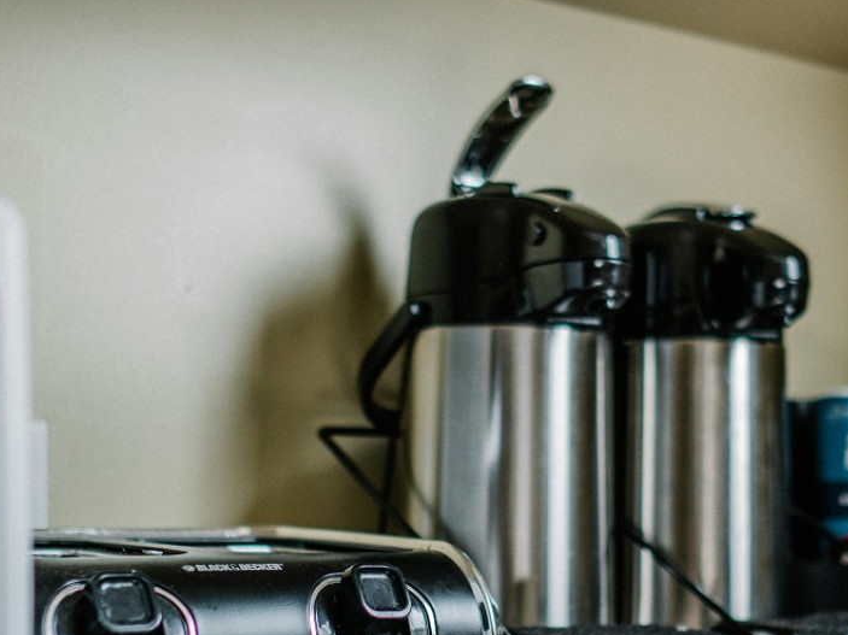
Estimate how far from the lens the airpot black lid seen at x=516, y=258 is. Use metres.
1.43
